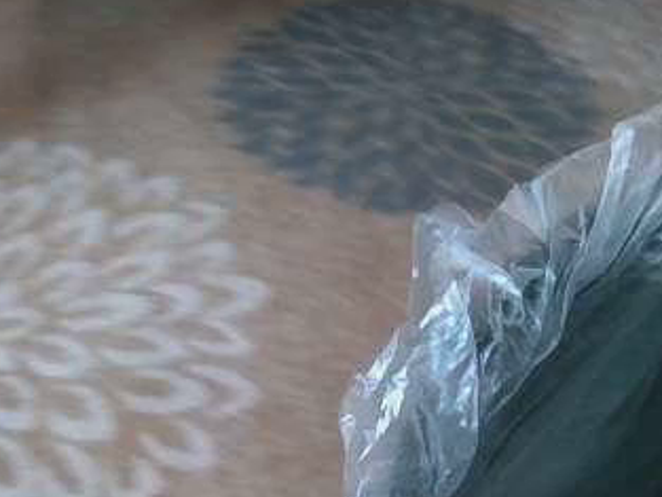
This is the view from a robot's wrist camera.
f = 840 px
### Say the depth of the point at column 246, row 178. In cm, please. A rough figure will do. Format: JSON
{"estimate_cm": 73}

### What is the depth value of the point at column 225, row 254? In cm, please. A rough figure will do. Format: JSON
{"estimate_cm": 66}

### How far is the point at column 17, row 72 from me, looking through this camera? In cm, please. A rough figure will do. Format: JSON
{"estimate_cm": 84}

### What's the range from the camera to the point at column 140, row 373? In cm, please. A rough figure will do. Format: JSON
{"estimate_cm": 57}

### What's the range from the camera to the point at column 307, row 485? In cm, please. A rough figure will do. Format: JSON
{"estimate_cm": 51}

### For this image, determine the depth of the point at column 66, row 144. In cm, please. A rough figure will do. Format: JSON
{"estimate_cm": 76}

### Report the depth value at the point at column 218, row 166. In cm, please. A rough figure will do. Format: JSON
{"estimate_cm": 74}

